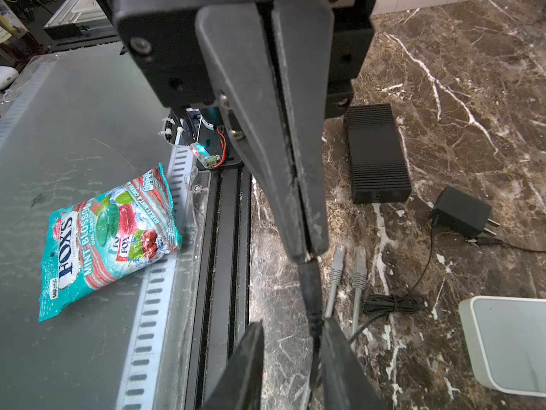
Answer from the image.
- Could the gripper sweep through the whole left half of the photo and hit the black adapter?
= no
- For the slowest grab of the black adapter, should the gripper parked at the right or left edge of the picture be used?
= left
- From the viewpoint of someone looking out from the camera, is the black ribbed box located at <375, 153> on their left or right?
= right
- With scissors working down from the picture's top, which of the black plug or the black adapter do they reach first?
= the black adapter
